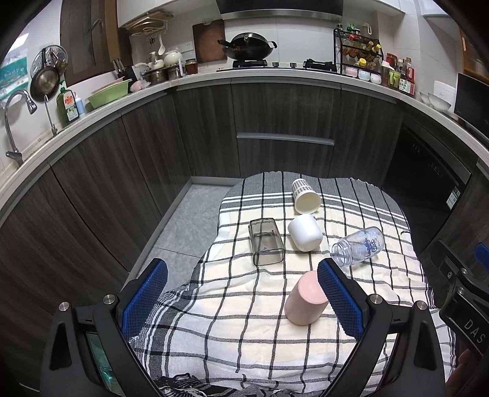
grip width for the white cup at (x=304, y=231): 6 cm
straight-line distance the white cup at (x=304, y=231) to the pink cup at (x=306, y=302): 18 cm
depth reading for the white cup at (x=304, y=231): 38 cm
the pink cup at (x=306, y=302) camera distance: 23 cm
